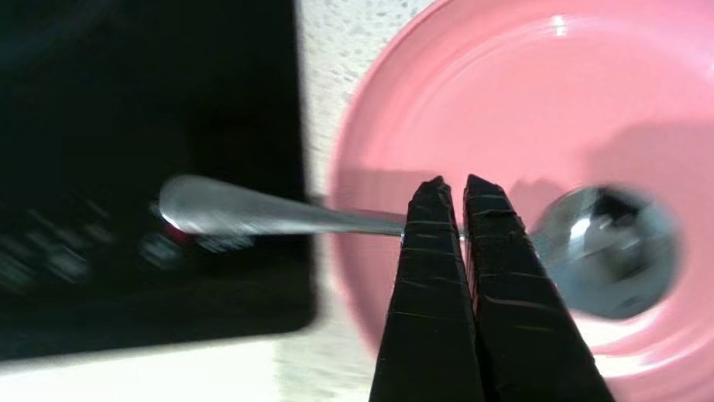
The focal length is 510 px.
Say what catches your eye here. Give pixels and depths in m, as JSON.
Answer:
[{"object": "silver spoon", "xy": [605, 251], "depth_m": 0.192}, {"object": "black cooktop", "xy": [98, 129], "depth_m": 0.258}]

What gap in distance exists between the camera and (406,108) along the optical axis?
221 millimetres

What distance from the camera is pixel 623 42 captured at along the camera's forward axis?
207 millimetres

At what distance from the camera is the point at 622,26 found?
0.208 metres

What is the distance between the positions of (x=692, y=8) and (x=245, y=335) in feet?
0.773

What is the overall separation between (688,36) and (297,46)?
17.6cm

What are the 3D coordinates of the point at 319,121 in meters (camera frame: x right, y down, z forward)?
(-0.017, -0.037, 0.242)

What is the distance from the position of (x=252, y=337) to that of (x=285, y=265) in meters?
0.034

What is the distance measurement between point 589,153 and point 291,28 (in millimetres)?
153

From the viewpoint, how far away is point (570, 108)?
0.686 feet

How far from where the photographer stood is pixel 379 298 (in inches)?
8.19

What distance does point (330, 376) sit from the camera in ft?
0.695

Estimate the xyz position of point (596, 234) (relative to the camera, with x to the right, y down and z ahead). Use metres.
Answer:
(0.097, 0.013, 0.194)

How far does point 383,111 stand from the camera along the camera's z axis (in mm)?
217

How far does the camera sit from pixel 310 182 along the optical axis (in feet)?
0.768
